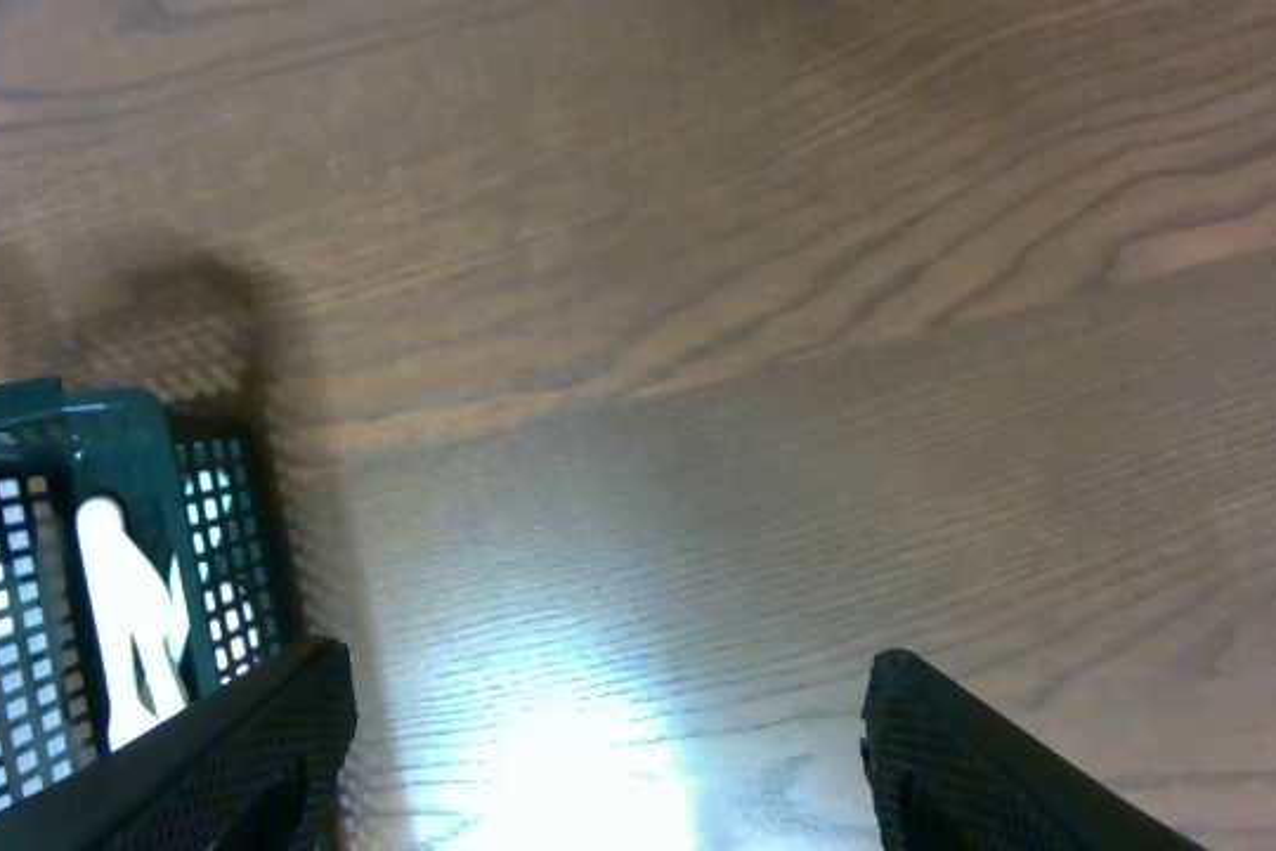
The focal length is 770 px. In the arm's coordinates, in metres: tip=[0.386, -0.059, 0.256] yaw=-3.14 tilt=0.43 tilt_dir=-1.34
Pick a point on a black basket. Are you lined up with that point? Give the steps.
Black basket: at (3, 535)
Going straight down, the gripper lands at: (662, 490)
Error right in the image ≈ -0.303 m
Error up in the image ≈ -0.024 m
Image right, in the arm's axes = (cos(yaw), sin(yaw)) = (cos(-3.14), sin(-3.14)) = (-1.000, -0.002)
Image up, in the arm's axes = (-sin(yaw), cos(yaw)) = (0.002, -1.000)
Move = error right × image right + error up × image up = -0.303 × (-1.000, -0.002) + (-0.024) × (0.002, -1.000) = (0.303, 0.025) m
Target = tip + move = (0.386, -0.059) + (0.303, 0.025) = (0.689, -0.034) m
Distance to move = √(0.303² + 0.025²) = 0.304 m
Lined up (within 0.02 m)? 0.304 ≥ 0.02, so no
